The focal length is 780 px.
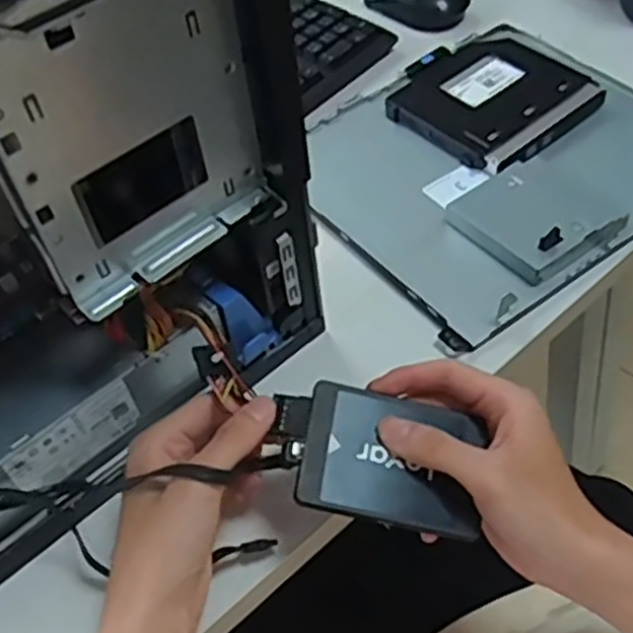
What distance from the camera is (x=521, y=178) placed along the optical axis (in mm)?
610

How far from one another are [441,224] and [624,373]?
88.8 cm

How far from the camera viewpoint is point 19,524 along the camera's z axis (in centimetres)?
44.1

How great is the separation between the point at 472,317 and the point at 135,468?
9.78 inches

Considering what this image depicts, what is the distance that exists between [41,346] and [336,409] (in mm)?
180

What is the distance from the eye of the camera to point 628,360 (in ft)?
4.474

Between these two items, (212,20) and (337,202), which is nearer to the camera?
(212,20)

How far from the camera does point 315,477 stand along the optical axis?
398 mm

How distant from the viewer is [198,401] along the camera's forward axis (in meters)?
0.429

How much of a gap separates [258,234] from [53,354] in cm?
13.9

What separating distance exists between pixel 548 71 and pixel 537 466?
41.8cm

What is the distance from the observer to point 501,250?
0.562 m

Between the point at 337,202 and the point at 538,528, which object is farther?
the point at 337,202

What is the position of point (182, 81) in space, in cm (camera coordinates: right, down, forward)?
(-6.3, -11.0, 37.9)

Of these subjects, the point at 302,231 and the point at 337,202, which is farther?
the point at 337,202

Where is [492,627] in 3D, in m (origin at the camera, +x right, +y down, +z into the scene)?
(0.121, 0.215, 0.525)

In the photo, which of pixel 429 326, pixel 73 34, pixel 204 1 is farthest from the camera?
pixel 429 326

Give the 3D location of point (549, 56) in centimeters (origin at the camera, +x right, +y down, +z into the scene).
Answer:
(20.8, -23.1, 70.8)

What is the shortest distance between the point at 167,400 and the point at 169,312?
2.39 inches

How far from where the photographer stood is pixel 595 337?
0.986 metres

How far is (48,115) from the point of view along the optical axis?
0.337m

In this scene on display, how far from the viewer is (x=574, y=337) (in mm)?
966

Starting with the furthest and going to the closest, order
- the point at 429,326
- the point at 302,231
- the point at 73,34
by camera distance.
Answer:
the point at 429,326 > the point at 302,231 > the point at 73,34
